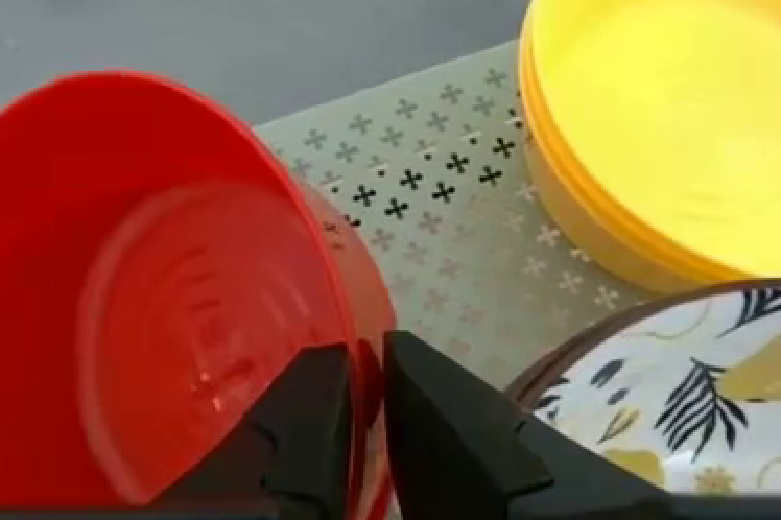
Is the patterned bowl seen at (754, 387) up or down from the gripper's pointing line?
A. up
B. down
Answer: B
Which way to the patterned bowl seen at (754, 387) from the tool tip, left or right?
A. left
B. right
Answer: B
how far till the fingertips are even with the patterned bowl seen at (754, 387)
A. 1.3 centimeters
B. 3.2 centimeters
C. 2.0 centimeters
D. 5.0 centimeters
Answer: B
